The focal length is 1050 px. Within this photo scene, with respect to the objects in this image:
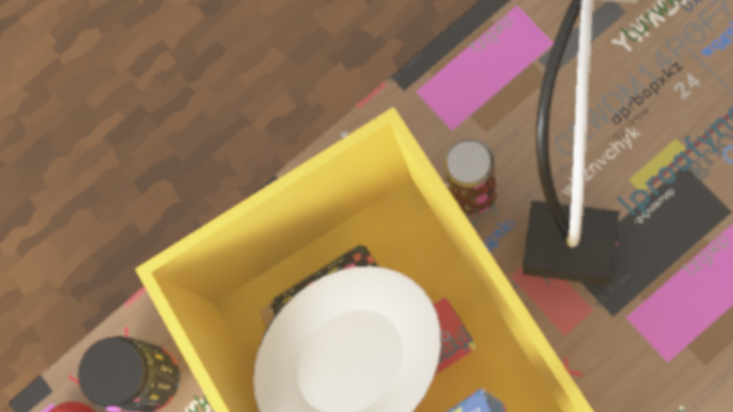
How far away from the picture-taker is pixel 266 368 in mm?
1042

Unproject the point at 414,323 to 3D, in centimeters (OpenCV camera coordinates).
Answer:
(4.6, 11.3, 100.1)

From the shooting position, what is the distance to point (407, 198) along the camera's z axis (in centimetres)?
123.7

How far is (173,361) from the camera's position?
4.000 ft

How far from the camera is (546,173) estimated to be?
1.048 meters

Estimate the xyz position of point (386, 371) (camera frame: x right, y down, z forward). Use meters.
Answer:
(0.019, 0.158, 0.993)

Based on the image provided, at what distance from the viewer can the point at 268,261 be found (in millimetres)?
1212

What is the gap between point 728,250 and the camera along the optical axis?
3.842 ft

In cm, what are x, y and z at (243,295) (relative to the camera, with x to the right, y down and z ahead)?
(-14.5, 10.6, 123.9)

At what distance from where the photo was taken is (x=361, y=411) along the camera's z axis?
98.0 cm

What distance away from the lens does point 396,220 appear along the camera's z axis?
123.3 centimetres

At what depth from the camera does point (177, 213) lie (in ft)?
7.031
